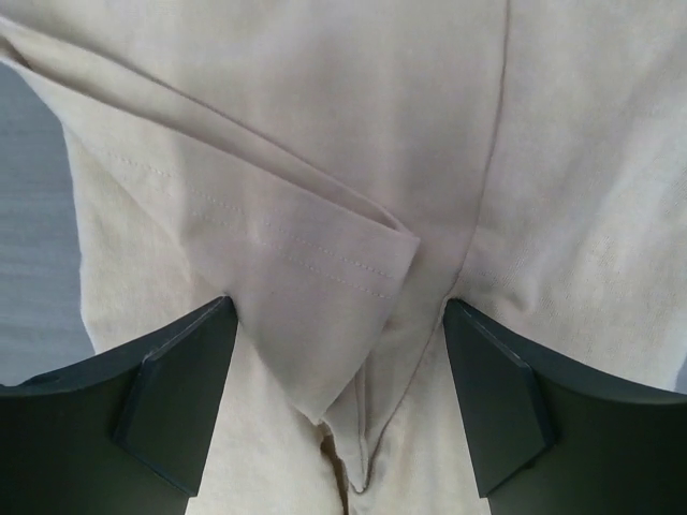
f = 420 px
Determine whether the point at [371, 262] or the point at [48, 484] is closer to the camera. point at [48, 484]
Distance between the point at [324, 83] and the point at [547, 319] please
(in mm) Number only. 107
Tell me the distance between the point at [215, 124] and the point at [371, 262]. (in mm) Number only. 69
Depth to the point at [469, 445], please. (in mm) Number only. 121
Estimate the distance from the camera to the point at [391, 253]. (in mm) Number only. 139
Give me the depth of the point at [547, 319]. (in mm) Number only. 140
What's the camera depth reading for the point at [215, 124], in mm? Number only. 139
